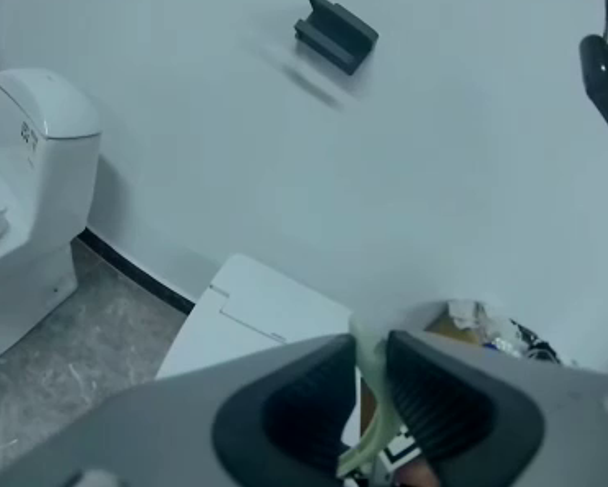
**Question:** Which one's further back, the point at column 248, row 89 or the point at column 354, row 254?
(1) the point at column 248, row 89 (2) the point at column 354, row 254
**Answer:** 2

**Question:** Give me the range from the camera to the point at column 154, row 156.
(1) 0.39 m (2) 0.22 m (3) 0.71 m
**Answer:** 3

**Question:** How far away from the viewer does the point at column 176, row 164 sit?
(1) 0.71 m (2) 0.35 m
**Answer:** 1

**Question:** camera to the point at column 154, row 154 distance pls
(1) 0.37 m (2) 0.71 m (3) 1.37 m (4) 0.19 m
**Answer:** 2

**Question:** please estimate depth for the point at column 313, row 40
(1) 0.74 m (2) 0.42 m
**Answer:** 2

**Question:** At what distance from the camera does the point at column 467, row 43 appear?
(1) 0.65 m (2) 0.14 m (3) 0.24 m (4) 0.39 m
**Answer:** 4

**Question:** I'd like to know the distance between the point at column 467, row 43 and the point at column 313, row 40.
(1) 0.38 m (2) 0.24 m
**Answer:** 1

